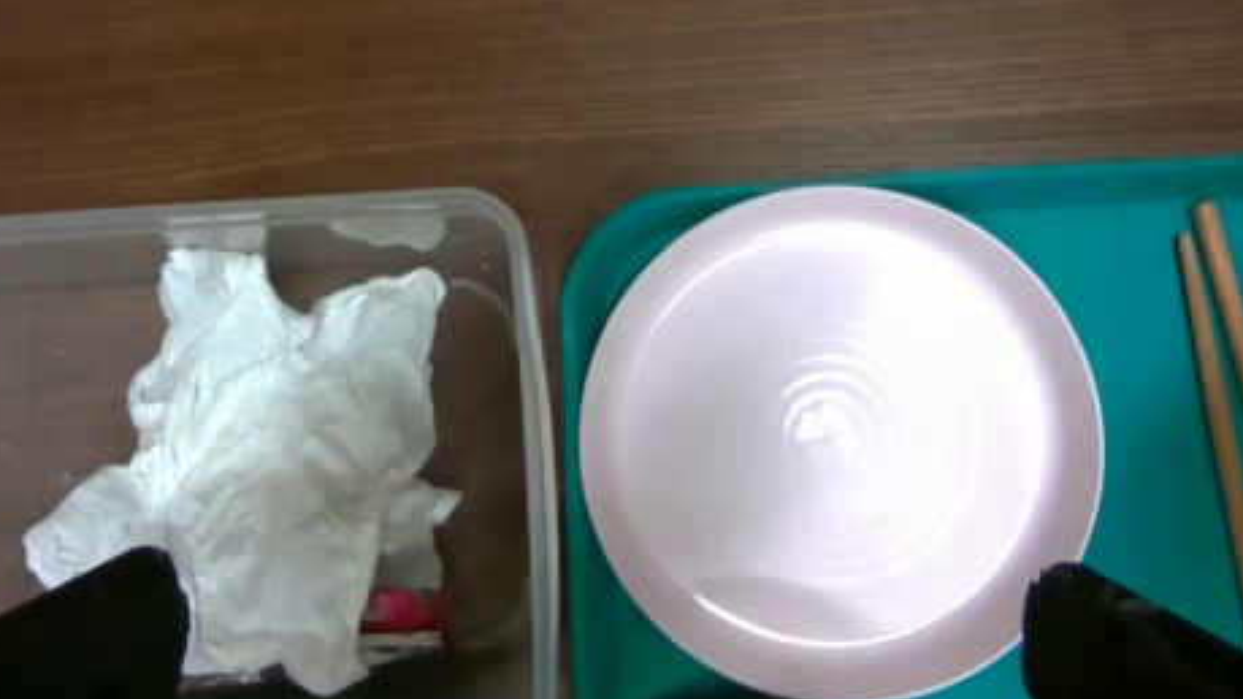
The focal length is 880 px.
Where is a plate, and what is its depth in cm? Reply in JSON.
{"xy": [840, 434], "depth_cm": 33.7}
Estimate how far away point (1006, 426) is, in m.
0.325
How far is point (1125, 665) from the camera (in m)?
0.078
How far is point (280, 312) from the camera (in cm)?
32.5
